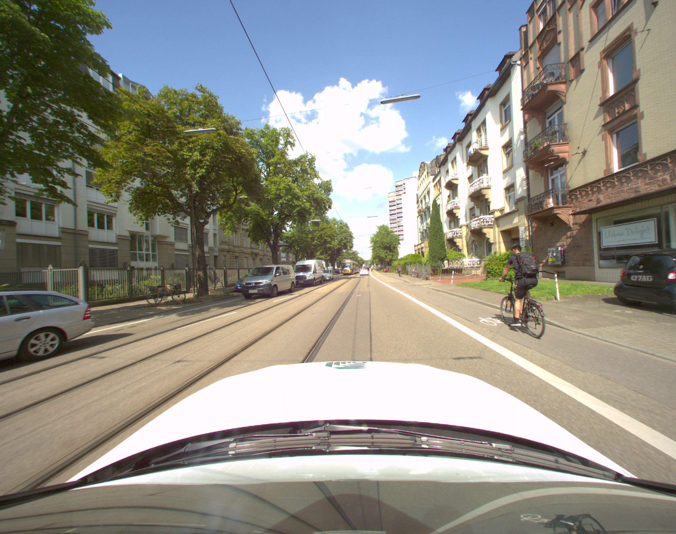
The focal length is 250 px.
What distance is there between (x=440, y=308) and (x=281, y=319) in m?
5.32

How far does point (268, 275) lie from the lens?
14803mm

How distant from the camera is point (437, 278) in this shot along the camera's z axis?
72.7 feet

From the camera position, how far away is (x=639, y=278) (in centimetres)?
667

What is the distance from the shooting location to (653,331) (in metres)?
5.09

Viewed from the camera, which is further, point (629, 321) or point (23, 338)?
point (629, 321)

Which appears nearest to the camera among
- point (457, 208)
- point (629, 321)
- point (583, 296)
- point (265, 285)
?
point (629, 321)

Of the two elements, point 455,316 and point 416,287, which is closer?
point 455,316

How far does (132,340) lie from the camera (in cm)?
614

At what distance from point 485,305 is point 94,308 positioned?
11718mm

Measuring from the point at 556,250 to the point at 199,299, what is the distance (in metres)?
21.5

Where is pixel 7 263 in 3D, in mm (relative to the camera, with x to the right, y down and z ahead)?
(-19120, -133, 14410)

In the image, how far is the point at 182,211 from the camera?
15.9 m

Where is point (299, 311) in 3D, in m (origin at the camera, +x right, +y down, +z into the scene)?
(-1.54, 1.62, 8.96)

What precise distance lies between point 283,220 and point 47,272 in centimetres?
1643

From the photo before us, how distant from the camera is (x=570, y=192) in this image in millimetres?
14149

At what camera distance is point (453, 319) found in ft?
23.4

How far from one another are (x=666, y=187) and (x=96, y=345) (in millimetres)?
17993

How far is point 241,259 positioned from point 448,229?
32.0 meters

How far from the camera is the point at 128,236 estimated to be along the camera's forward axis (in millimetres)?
22013

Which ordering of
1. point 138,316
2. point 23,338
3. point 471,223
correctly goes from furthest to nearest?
point 471,223 > point 138,316 > point 23,338

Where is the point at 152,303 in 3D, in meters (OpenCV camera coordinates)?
(-9.95, 1.98, 13.24)

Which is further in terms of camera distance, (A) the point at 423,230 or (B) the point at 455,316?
(A) the point at 423,230
